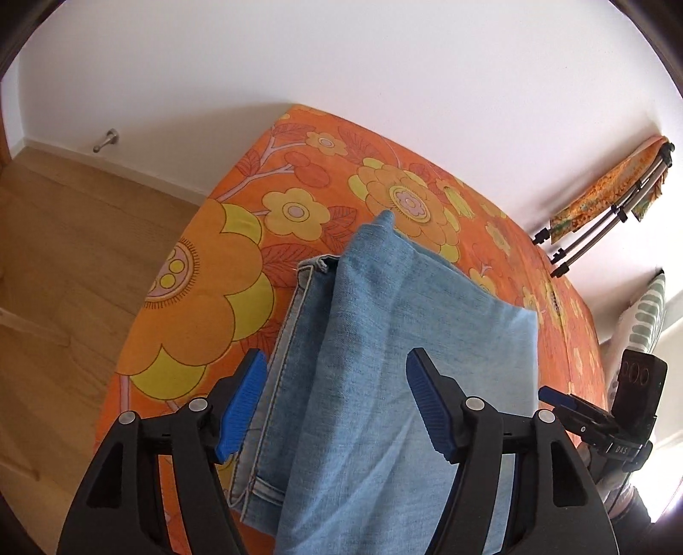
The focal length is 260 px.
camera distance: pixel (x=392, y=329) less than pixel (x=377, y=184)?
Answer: yep
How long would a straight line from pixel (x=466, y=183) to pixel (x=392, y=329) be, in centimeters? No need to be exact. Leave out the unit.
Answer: 43
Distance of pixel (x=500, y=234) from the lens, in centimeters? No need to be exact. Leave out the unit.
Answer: 40
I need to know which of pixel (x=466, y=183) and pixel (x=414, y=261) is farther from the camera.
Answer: pixel (x=466, y=183)
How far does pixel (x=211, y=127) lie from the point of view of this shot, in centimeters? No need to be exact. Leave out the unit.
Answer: 42
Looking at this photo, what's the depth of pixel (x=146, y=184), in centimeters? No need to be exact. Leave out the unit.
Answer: 54
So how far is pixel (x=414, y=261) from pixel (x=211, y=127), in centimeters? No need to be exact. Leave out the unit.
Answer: 50
